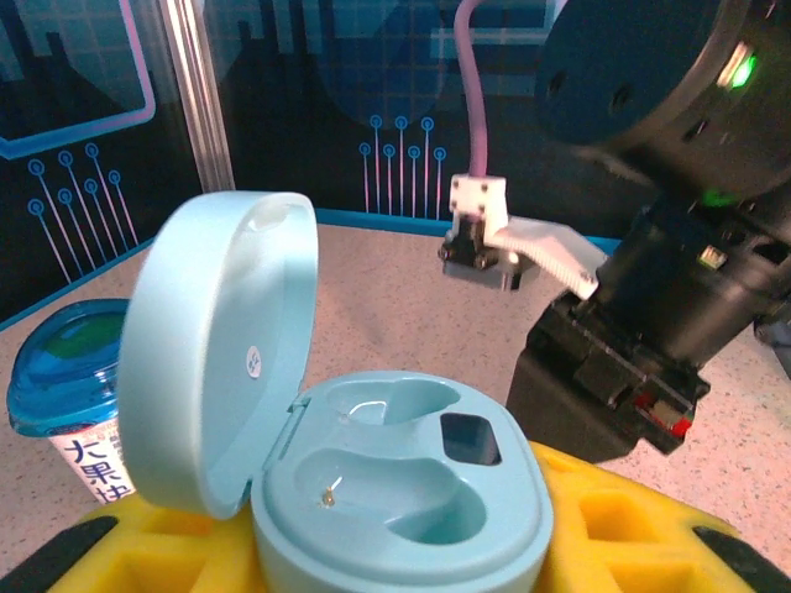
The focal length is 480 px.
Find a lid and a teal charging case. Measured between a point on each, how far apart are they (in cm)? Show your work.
Lid: pixel (199, 274), depth: about 4.8 cm
Teal charging case: pixel (393, 481), depth: about 6.4 cm
Offset across the image: about 3.3 cm
Depth offset = 6.4 - 4.8 = 1.6 cm
Straight-line distance = sqrt(offset across the image^2 + depth offset^2) = sqrt(3.3^2 + 1.6^2) = 3.7 cm
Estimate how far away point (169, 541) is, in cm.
5.8
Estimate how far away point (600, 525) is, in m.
0.069
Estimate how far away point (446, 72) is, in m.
0.606
